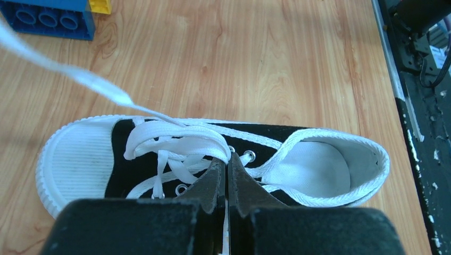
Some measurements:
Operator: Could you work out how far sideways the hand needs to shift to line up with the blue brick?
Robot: 0.158 m to the left
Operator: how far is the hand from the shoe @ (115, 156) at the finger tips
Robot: 0.075 m
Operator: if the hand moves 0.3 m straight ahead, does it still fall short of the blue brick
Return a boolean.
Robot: false
